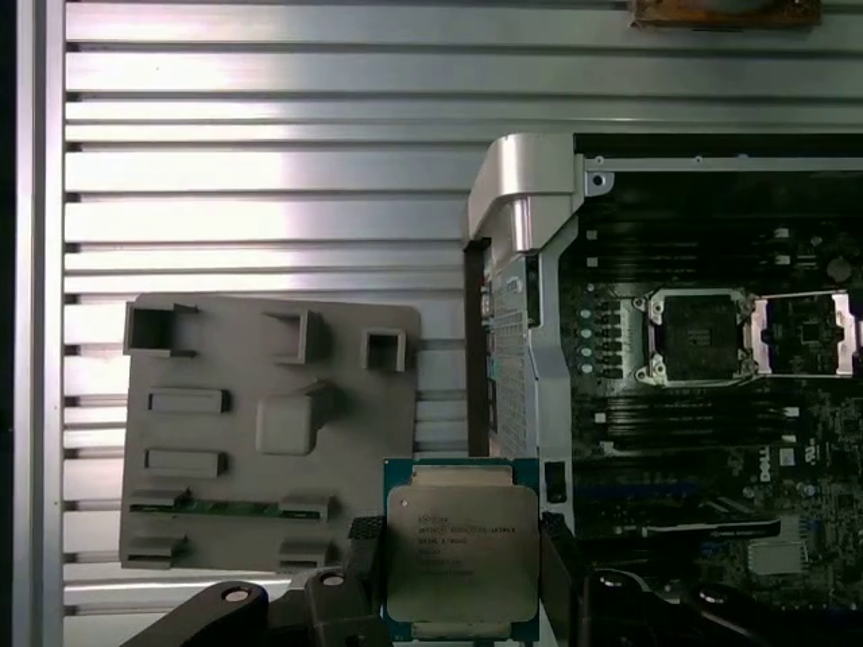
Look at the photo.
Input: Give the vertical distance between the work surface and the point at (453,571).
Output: 273 millimetres.
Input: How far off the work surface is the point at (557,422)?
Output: 171 millimetres.
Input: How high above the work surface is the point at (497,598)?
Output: 274 millimetres.
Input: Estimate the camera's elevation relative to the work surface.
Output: 423 millimetres.
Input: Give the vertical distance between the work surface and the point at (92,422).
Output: 0 millimetres.
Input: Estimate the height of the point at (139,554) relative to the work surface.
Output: 23 millimetres.
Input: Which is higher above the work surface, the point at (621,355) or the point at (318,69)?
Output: The point at (621,355).
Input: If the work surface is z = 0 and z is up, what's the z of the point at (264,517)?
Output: 27 millimetres.
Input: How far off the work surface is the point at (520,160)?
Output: 170 millimetres.
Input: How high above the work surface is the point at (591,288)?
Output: 28 millimetres.
